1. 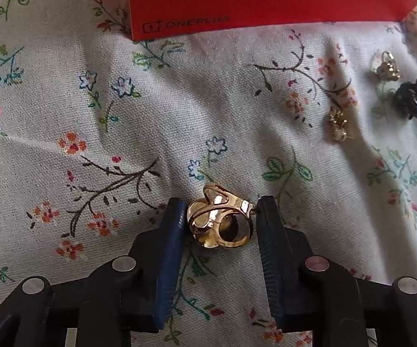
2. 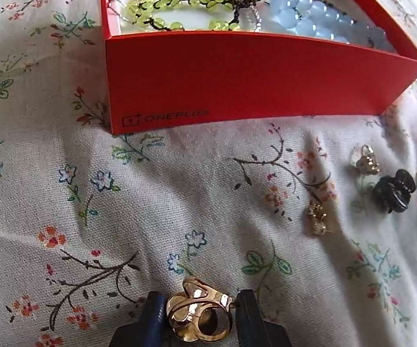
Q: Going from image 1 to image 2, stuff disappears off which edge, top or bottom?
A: bottom
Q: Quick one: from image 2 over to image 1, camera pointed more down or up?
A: down
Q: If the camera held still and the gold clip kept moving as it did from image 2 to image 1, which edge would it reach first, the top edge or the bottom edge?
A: the top edge
